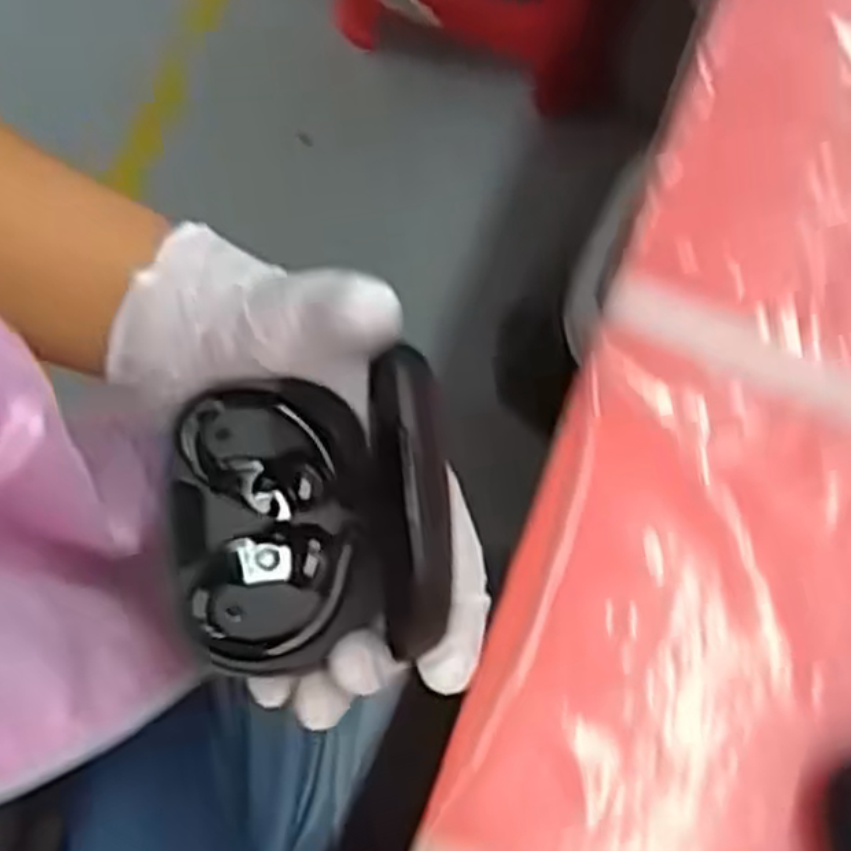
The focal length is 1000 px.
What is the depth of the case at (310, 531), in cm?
28.3
